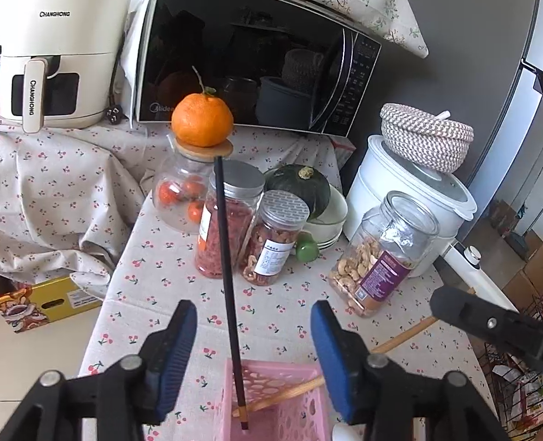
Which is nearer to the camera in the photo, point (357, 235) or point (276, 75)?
point (357, 235)

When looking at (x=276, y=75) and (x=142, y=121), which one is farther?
(x=276, y=75)

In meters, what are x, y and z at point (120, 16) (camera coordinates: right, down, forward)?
(-0.248, -0.357, 0.339)

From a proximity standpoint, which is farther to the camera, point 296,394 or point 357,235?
point 357,235

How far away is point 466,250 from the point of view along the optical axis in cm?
40.5

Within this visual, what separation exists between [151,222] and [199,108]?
18.6 centimetres

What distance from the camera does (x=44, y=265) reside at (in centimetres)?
42.2

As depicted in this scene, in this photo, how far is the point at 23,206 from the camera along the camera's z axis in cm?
34.2

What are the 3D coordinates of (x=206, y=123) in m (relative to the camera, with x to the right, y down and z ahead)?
(-0.080, -0.122, 0.333)

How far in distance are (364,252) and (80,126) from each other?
1.647 ft

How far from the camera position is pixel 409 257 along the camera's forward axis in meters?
0.323

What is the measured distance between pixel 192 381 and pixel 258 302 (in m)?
0.136

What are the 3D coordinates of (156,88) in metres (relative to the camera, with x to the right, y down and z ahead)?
(-0.170, -0.203, 0.372)

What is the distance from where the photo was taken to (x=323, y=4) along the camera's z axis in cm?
37.7

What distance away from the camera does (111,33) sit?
1.128ft

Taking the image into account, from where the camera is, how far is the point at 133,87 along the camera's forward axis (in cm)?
36.7

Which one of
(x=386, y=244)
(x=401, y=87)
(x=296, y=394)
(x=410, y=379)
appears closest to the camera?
(x=410, y=379)

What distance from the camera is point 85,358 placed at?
0.223m

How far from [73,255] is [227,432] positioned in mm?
484

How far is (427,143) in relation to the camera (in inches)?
15.13

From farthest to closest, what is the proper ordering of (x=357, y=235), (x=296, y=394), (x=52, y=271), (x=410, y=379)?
(x=52, y=271)
(x=357, y=235)
(x=296, y=394)
(x=410, y=379)

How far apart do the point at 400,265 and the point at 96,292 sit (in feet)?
1.845

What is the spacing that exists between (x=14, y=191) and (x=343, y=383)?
1.723 ft
